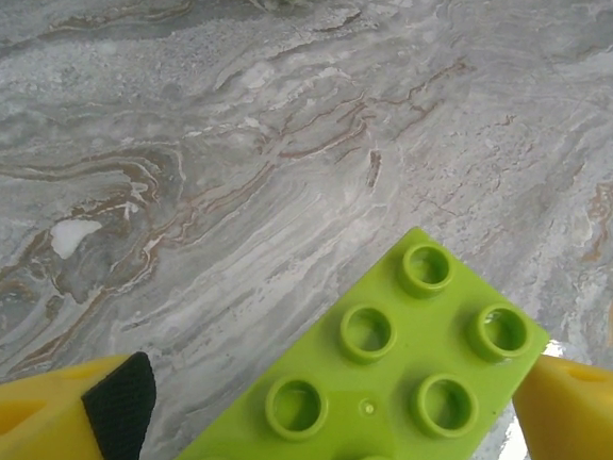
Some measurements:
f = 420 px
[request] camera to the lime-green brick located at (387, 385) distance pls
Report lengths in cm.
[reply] The range from the camera to the lime-green brick located at (387, 385) is 6.6 cm.
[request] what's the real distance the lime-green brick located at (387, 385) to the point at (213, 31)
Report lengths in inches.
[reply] The estimated distance from the point at (213, 31) to the lime-green brick located at (387, 385) is 10.2 in.
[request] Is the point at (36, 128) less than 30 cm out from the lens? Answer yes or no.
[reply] Yes.
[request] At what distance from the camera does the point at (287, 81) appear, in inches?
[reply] Relative to the camera, the point at (287, 81) sits at a depth of 9.7 in.
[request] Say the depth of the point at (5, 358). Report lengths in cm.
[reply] The point at (5, 358) has a depth from the camera of 16.9 cm.
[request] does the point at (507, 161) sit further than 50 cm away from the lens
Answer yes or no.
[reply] No.
